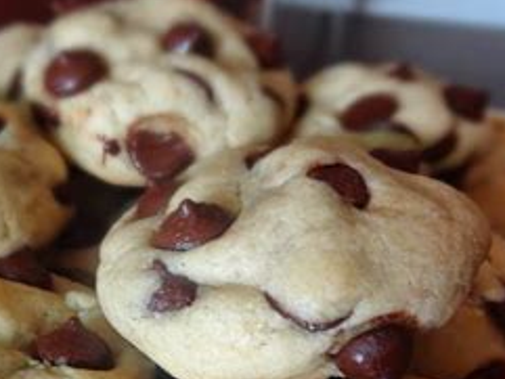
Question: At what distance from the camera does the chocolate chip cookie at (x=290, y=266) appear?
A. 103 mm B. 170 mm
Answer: B.

